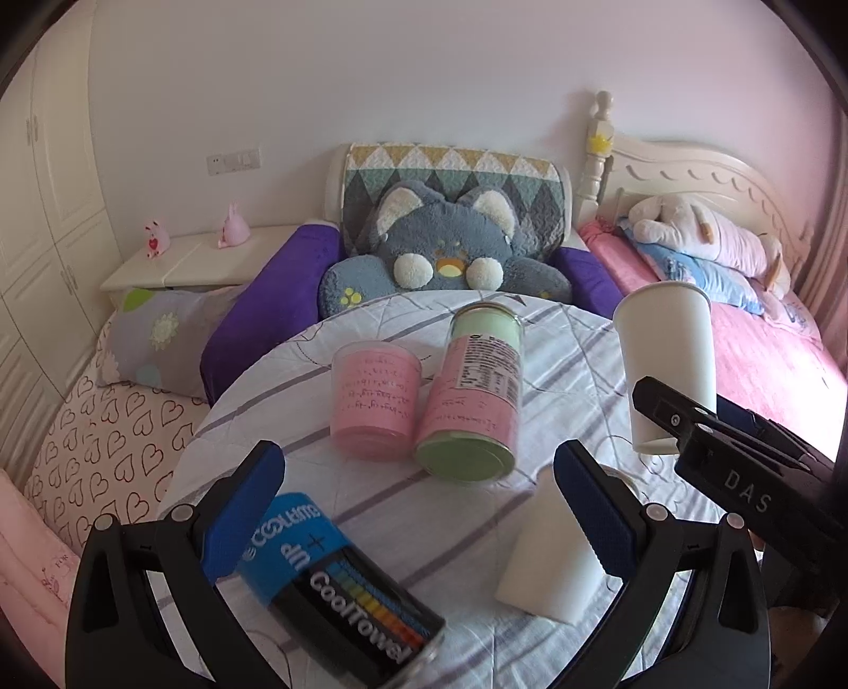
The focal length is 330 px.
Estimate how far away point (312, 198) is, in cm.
105.1
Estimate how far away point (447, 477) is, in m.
0.210
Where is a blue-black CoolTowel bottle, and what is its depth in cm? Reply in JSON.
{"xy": [339, 594], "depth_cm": 11.0}
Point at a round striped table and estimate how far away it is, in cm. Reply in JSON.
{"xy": [424, 530], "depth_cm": 18.8}
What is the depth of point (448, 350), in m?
0.241
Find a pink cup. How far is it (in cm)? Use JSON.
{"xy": [374, 403], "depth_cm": 20.1}
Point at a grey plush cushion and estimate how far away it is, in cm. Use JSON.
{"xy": [440, 249], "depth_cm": 77.5}
